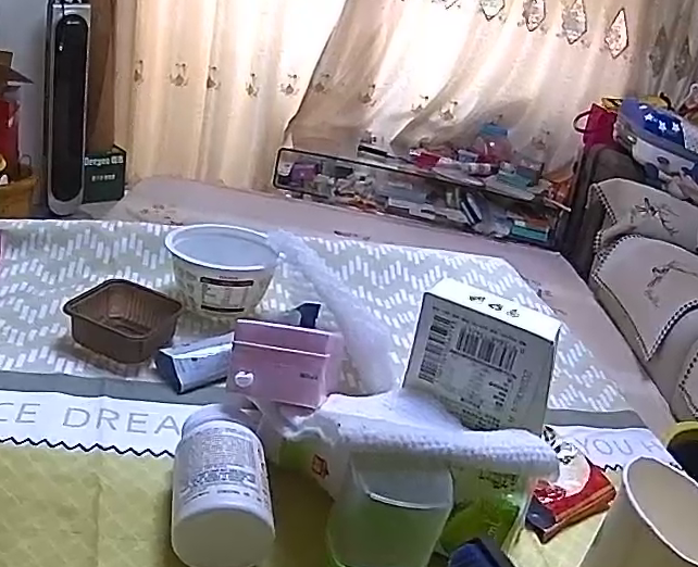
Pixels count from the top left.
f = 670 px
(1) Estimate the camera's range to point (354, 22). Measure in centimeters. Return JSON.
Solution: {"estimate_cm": 290.0}
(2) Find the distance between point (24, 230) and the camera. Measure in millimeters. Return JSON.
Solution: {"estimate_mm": 555}
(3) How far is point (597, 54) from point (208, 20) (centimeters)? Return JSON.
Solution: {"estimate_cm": 180.6}
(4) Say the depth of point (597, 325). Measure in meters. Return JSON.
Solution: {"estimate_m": 2.163}
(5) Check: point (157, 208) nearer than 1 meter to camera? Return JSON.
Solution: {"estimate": false}
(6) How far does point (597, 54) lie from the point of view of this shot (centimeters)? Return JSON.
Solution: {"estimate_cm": 290.6}
